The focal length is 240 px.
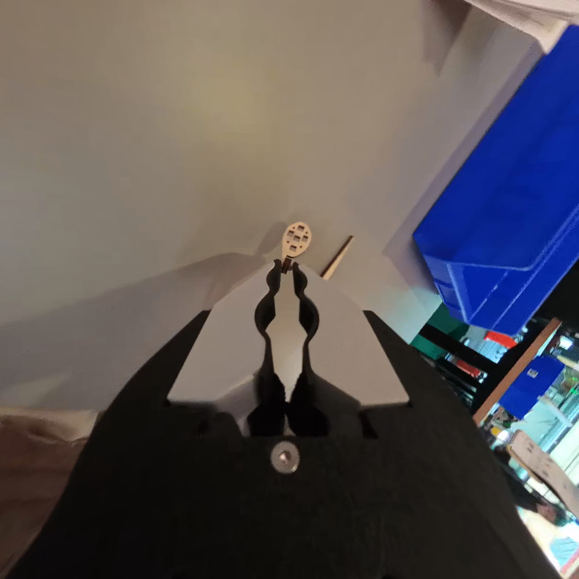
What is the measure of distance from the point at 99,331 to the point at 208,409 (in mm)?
104

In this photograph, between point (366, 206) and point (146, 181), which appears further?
point (366, 206)

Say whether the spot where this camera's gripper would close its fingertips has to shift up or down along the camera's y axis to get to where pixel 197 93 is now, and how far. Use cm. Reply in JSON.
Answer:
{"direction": "up", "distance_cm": 7.2}

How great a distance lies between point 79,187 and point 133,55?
5.5cm

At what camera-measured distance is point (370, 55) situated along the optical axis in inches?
5.72

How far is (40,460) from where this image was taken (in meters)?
0.153

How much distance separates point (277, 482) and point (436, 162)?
279 mm

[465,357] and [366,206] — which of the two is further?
[465,357]

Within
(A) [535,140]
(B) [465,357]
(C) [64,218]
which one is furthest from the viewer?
(B) [465,357]

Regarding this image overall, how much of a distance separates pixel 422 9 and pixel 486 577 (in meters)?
0.251

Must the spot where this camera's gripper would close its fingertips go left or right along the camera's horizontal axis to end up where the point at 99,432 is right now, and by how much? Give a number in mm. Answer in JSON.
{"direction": "left", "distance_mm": 44}

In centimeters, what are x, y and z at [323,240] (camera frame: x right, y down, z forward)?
(2.7, -3.8, 19.2)

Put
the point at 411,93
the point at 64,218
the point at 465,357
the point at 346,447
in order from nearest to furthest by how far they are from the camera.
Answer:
the point at 346,447 → the point at 64,218 → the point at 411,93 → the point at 465,357

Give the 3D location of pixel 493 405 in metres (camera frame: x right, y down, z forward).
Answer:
(0.916, 0.523, 1.092)

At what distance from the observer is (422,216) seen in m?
0.259

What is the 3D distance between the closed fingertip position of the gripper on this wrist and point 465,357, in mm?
1520

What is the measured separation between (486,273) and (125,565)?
0.454 m

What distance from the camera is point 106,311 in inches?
4.99

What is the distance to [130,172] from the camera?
107 millimetres

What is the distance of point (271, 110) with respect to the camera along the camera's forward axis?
128 millimetres

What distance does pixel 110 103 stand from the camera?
95 mm

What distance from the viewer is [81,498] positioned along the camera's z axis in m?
0.047

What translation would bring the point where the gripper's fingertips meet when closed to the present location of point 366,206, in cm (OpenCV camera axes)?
(6.5, -5.4, 5.0)

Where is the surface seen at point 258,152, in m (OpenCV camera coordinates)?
(-0.017, -0.076, 0.134)

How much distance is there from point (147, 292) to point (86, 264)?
30mm

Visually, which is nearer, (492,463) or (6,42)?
(492,463)

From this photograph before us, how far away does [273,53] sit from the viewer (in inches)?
4.62
